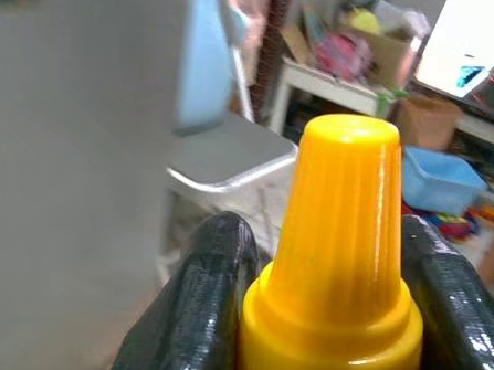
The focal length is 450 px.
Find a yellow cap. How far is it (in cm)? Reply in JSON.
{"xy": [339, 271], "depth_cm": 6.1}
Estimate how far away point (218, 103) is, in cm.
104.3
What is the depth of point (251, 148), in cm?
103.6
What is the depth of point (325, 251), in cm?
6.1
